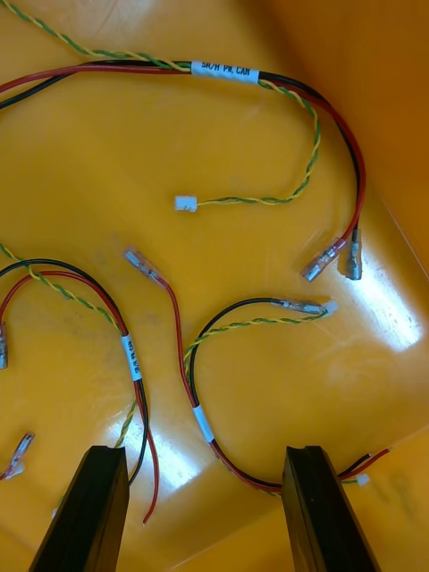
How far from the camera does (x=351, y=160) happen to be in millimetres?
138

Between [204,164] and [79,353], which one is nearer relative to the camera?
[204,164]

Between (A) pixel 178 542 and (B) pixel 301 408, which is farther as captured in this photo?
(A) pixel 178 542

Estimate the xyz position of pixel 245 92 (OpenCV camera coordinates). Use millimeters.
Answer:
(14, -72, 130)

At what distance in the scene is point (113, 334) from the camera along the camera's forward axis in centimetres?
16.3

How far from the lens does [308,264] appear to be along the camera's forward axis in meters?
0.151

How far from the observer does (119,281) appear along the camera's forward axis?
0.154 meters

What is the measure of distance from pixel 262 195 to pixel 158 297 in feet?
0.204

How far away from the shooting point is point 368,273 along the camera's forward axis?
6.07 inches

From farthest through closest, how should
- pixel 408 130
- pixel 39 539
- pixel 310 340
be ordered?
pixel 39 539, pixel 310 340, pixel 408 130

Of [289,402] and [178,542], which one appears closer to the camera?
[289,402]

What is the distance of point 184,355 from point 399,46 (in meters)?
0.134

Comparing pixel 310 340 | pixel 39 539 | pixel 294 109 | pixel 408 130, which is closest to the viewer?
pixel 408 130

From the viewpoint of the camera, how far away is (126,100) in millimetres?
131

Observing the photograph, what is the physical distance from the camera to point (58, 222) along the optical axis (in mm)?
146

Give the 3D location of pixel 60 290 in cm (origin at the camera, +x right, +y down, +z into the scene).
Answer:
(-6.3, 0.2, 15.1)

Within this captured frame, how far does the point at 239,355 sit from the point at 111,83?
12.5cm

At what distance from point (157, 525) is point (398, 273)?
192 mm

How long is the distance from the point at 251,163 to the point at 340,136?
0.036 meters

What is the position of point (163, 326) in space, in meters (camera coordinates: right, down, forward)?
(-0.020, 0.019, 0.162)

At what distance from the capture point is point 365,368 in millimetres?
171

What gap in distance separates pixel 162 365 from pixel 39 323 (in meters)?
0.060

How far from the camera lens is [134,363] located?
0.164 metres
